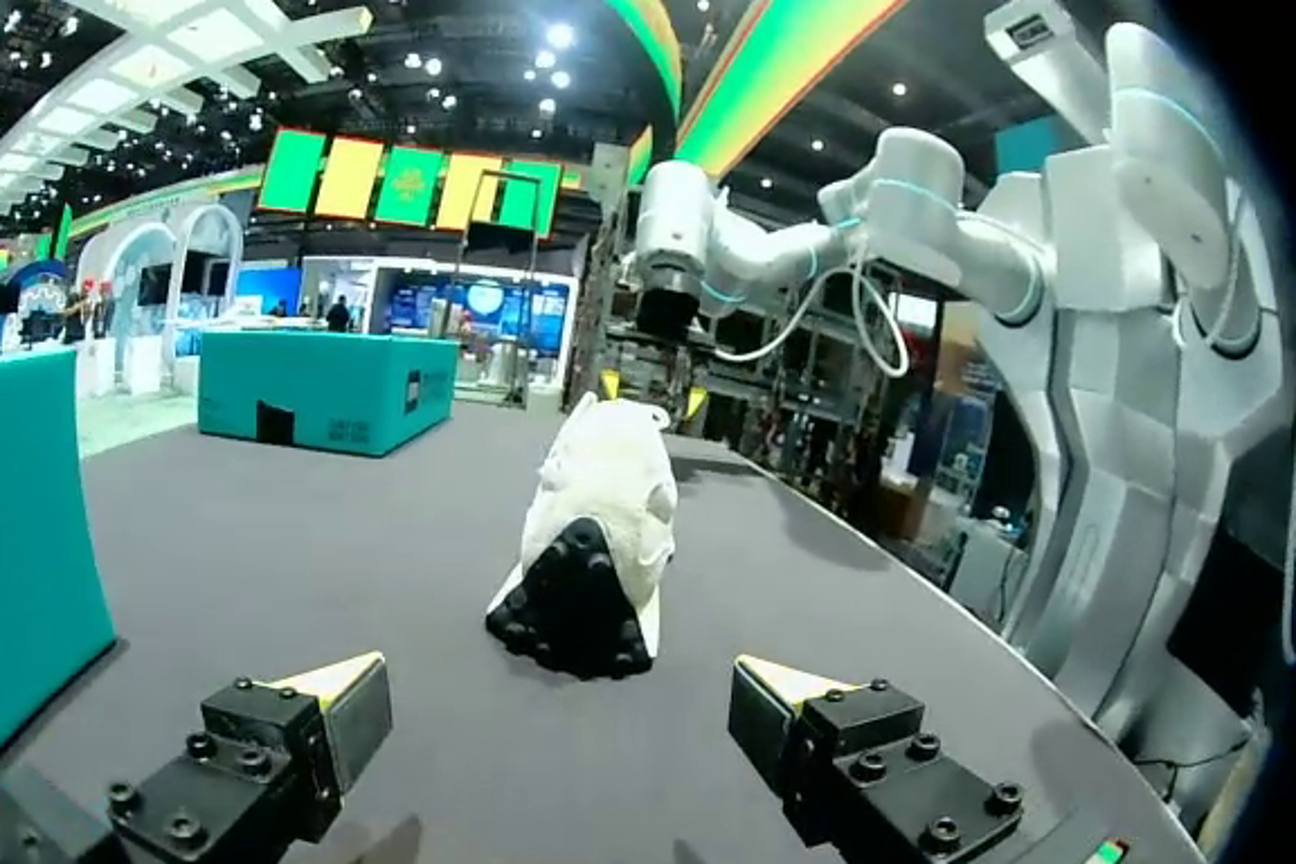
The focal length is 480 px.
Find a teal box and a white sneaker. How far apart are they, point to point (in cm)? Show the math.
Teal box: pixel (320, 392), depth ≈ 49.1 cm
White sneaker: pixel (577, 606), depth ≈ 21.8 cm
Gap across the image ≈ 35.1 cm
Depth gap = 49.1 - 21.8 = 27.3 cm
Distance = √(gap across the image² + depth gap²) = √(35.1² + 27.3²) = 44.5 cm
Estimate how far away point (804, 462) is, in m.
3.03
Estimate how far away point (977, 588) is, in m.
0.91
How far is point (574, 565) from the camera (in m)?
0.21
